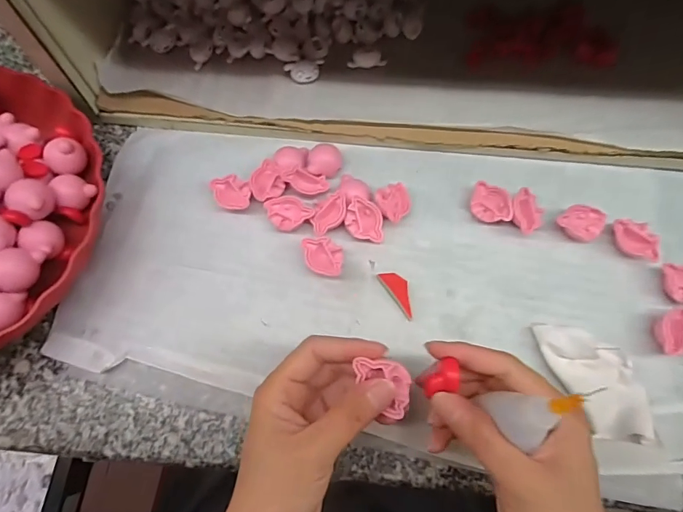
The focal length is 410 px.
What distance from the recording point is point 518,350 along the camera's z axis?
0.967 ft

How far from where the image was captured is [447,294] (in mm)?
307

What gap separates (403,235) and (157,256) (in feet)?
0.620

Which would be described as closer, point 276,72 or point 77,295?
point 77,295

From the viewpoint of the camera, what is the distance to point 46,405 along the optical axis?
0.275 metres

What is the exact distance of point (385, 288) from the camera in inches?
12.04

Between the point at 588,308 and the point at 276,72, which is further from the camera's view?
the point at 276,72

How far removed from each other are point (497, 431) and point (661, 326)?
177mm

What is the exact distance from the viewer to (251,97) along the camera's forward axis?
345 millimetres

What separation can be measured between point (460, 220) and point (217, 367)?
0.212m

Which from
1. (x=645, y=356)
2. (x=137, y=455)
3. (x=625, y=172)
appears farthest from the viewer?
(x=625, y=172)

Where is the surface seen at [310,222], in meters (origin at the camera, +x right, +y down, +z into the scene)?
(-0.024, -0.025, 0.316)

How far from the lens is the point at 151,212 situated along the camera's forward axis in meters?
0.322

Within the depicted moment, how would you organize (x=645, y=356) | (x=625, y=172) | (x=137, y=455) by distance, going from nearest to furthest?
(x=137, y=455), (x=645, y=356), (x=625, y=172)

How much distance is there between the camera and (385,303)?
0.995 ft

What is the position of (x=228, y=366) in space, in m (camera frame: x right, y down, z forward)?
(-0.080, 0.077, 0.285)

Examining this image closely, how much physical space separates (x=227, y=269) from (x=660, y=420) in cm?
31.0

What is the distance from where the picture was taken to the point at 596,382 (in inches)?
11.20

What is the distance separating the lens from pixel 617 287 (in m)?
0.316

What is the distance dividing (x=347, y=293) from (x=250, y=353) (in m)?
0.082

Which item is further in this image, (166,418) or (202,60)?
(202,60)

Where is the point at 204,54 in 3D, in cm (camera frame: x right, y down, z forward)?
(-12.1, -17.7, 35.7)

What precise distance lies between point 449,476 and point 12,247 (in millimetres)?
329
